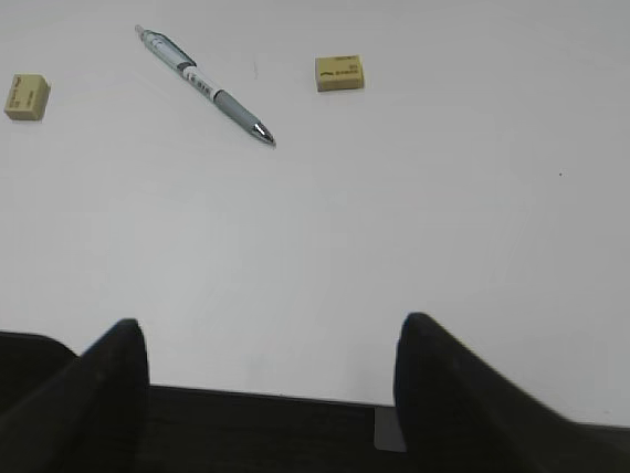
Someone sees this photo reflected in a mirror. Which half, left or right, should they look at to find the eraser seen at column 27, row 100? Right
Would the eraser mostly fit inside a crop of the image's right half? No
